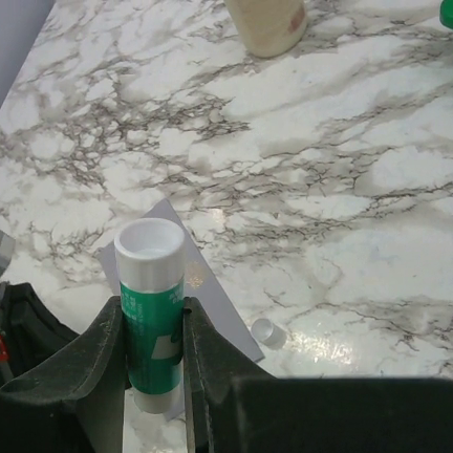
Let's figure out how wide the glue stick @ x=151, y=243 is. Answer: 0.017m
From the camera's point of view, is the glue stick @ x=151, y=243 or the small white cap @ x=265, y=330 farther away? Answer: The small white cap
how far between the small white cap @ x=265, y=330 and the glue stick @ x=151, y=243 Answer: 0.271m
